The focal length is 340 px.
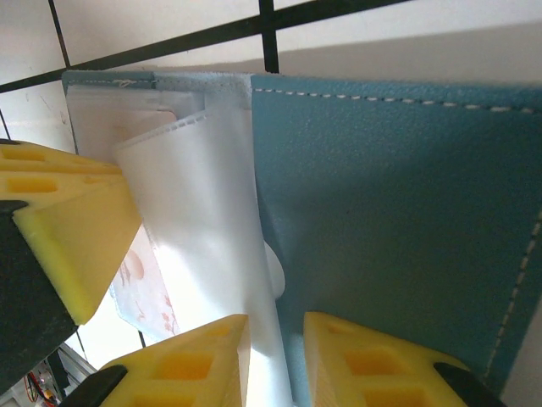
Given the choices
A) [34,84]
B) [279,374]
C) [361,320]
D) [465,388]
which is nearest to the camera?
[465,388]

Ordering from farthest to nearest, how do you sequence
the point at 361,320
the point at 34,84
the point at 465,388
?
the point at 34,84 > the point at 361,320 > the point at 465,388

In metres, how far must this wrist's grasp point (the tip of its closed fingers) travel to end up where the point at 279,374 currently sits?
0.015

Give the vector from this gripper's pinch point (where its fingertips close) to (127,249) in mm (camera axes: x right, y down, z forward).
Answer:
(-44, -22, 5)

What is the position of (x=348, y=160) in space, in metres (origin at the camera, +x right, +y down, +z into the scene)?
(0.015, -0.009, 0.066)

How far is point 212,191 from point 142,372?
0.041 m

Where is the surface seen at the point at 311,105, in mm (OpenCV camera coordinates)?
(8, -20, 67)

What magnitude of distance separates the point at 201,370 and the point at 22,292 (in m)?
0.042

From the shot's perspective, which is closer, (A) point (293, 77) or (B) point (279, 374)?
(A) point (293, 77)

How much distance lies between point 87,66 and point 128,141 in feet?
0.171

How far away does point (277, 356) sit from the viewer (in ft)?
0.313

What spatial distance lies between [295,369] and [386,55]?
8.5 cm

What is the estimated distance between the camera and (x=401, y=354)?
67mm

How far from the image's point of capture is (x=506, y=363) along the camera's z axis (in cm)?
6.3

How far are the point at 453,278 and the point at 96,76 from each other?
12.9cm

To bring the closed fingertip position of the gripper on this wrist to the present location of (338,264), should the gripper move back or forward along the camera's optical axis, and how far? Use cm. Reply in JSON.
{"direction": "back", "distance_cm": 1.8}

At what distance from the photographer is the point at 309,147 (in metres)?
0.070

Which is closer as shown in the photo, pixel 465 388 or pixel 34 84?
pixel 465 388

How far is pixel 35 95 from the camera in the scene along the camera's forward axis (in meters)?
0.158

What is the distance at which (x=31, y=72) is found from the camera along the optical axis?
0.153 metres

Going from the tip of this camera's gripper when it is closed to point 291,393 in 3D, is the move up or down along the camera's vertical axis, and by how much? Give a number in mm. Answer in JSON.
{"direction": "down", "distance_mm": 24}

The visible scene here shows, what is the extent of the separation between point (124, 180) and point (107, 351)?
171mm

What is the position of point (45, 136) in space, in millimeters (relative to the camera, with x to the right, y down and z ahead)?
(-113, -36, 166)

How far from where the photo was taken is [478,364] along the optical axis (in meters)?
0.065

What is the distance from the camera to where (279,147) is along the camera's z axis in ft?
0.243

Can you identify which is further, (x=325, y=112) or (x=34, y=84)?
(x=34, y=84)

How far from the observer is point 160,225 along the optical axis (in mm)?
98
